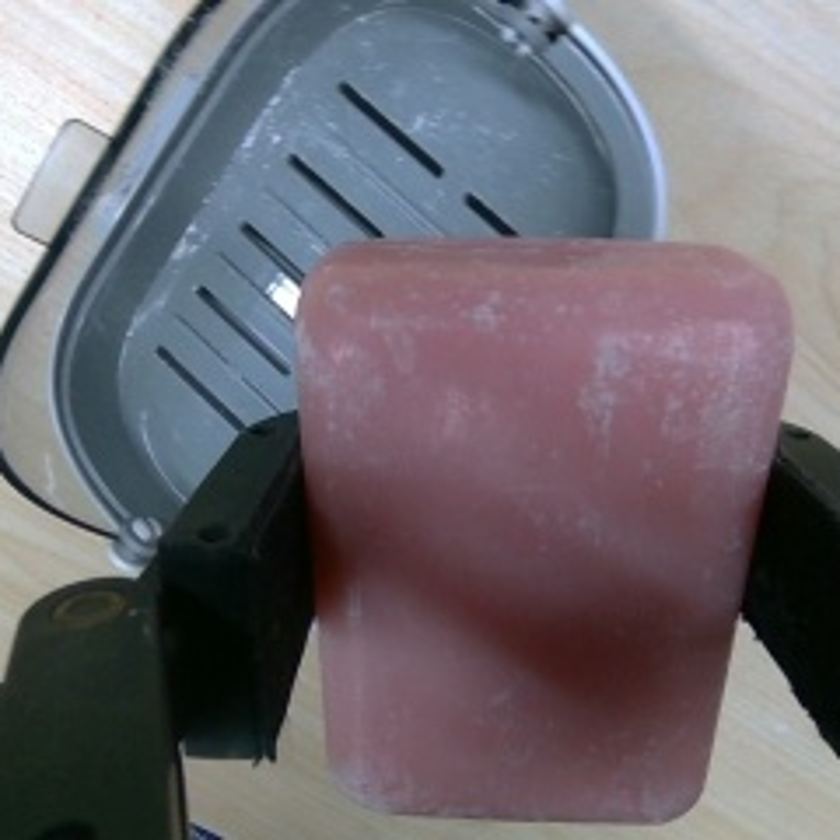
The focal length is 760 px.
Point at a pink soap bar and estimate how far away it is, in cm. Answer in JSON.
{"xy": [544, 379], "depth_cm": 7.6}
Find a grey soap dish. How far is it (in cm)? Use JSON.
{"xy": [348, 120], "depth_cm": 15.6}
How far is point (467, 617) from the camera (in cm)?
8.6
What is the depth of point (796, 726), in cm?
22.6
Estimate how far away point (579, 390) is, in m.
0.076
